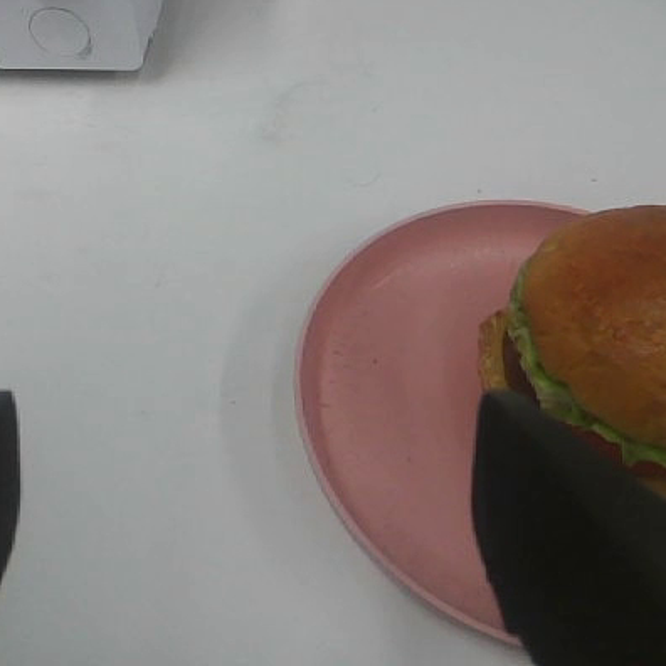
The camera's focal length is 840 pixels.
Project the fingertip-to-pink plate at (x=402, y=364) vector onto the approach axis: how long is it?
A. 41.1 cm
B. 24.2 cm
B
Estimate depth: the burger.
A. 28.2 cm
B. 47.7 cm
A
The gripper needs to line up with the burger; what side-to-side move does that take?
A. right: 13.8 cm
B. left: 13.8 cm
A
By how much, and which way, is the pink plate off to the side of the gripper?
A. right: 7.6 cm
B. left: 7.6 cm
A
